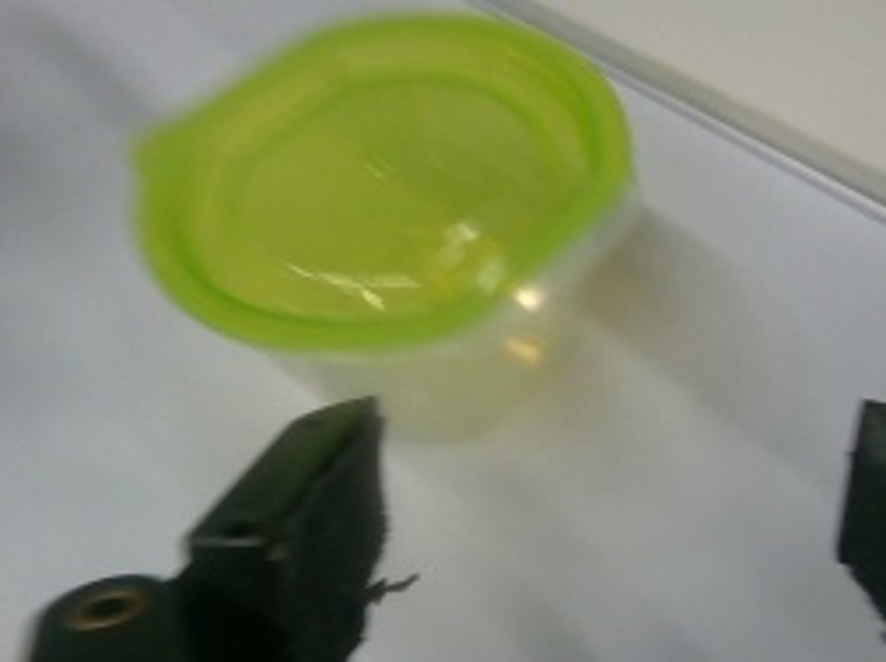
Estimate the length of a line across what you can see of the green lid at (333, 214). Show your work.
Physical span ~ 10.1 cm
Opposite edges: (183, 306), (584, 62)
Span in pixels = sqrt((584 - 183)**2 + (306 - 62)**2) = 469 px
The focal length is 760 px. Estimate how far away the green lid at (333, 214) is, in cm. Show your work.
Depth = focal length * physical span / span in pixels = 760 * 10.1 / 469 = 16.4 cm
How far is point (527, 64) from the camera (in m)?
0.177
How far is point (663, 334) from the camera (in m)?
0.206
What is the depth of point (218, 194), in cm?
16.9
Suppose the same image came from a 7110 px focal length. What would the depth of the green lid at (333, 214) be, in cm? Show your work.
Depth = focal length * physical span / span in pixels = 7110 * 10.1 / 469 = 153.1 cm
